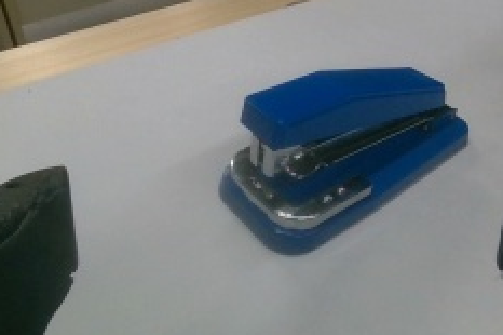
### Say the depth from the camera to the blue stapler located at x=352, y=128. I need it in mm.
Its depth is about 199 mm.

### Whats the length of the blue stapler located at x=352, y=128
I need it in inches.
Around 4.5 in, longest side.

